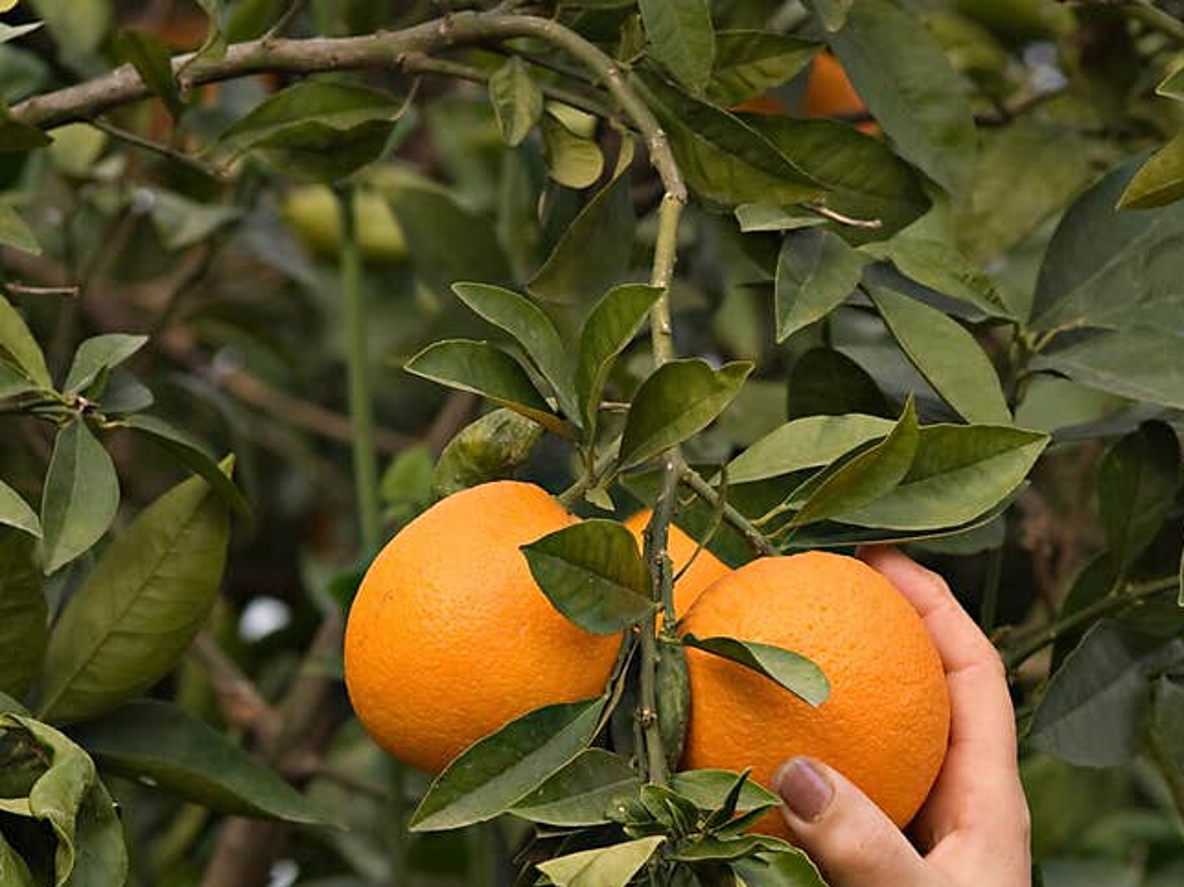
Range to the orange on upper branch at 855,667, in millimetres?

820 millimetres.

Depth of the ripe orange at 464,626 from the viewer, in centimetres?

About 81.6 centimetres from the camera.

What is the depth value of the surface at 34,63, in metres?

1.269 metres, roughly.

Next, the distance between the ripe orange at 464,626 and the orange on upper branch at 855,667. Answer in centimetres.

Best guess: 10.0 centimetres.

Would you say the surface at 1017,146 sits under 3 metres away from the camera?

Yes.

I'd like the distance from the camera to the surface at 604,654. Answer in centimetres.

Close to 82.9 centimetres.

